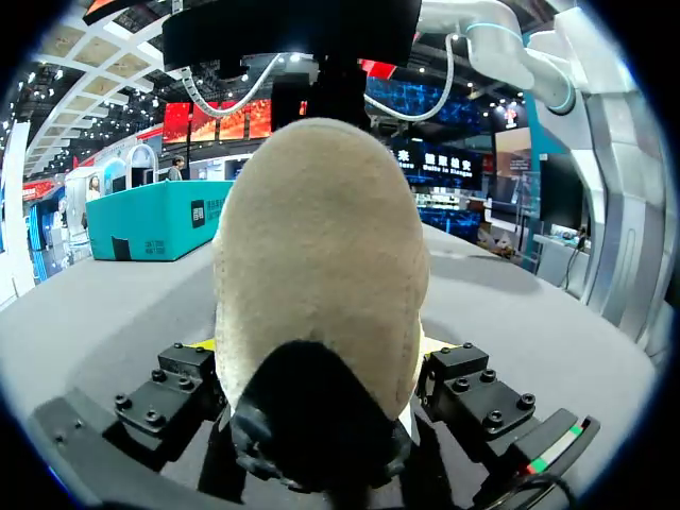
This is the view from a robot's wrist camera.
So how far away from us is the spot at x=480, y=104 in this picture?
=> About 2.90 meters
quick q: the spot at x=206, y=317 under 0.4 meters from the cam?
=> Yes
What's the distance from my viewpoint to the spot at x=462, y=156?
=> About 2.26 meters
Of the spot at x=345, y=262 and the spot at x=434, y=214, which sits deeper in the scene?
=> The spot at x=434, y=214
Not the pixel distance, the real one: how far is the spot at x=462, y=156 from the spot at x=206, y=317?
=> About 2.98 meters
